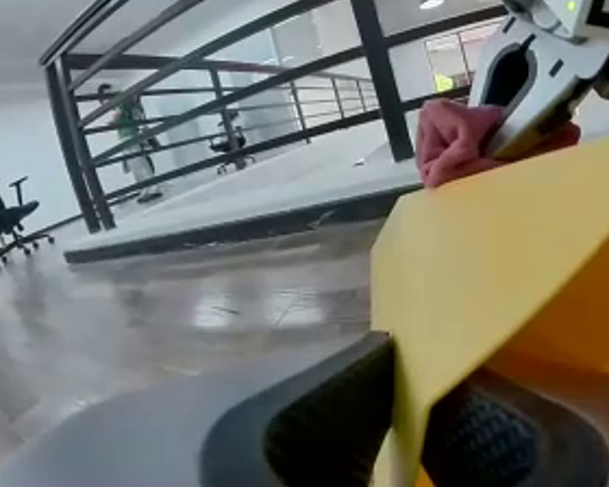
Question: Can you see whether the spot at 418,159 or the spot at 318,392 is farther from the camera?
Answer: spot at 418,159

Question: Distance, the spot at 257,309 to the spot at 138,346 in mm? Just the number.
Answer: 229

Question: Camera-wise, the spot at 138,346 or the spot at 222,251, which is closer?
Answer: spot at 138,346

